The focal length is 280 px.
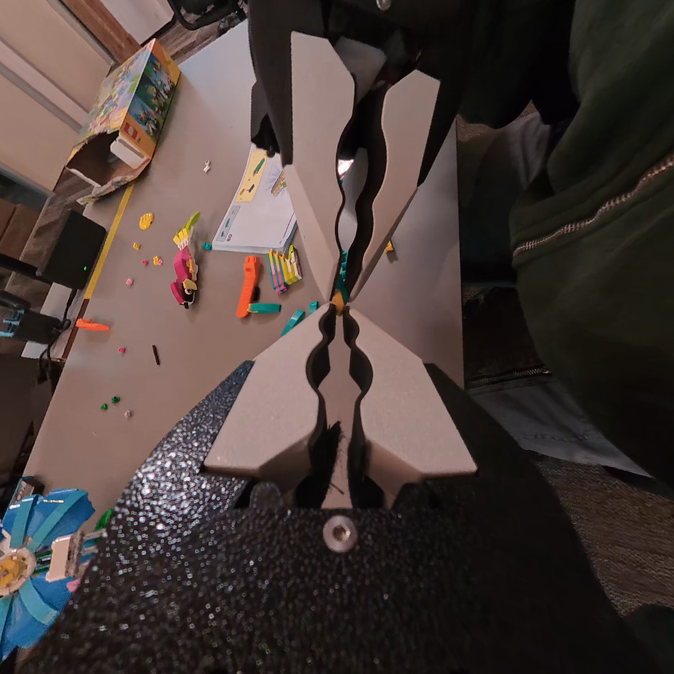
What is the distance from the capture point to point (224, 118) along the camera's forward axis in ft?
1.558

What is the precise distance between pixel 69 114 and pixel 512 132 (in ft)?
16.300

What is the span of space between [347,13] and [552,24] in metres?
0.184

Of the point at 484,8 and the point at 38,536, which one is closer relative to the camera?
the point at 484,8

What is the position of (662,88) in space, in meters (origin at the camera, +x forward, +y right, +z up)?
(0.111, 0.128, 0.098)

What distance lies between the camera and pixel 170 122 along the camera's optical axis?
0.570 metres

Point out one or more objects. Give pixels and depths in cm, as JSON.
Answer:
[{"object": "open instruction booklet", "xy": [255, 218], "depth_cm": 35.2}, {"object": "pink bird build", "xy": [184, 270], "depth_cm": 35.4}, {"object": "grey table", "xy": [153, 368], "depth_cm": 35.1}, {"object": "orange brick separator", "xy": [248, 286], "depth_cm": 31.4}]

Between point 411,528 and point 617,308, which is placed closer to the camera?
point 411,528

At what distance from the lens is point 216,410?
0.256 feet

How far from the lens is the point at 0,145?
2.807 metres

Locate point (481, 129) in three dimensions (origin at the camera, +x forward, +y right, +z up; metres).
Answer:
(1.022, 0.522, 0.752)

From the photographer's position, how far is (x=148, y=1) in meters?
2.970

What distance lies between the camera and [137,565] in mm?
49

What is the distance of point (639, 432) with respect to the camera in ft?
0.477

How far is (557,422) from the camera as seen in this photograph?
285 mm

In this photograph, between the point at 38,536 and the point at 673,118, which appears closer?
the point at 673,118

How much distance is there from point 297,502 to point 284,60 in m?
0.258

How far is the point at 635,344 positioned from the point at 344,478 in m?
0.186
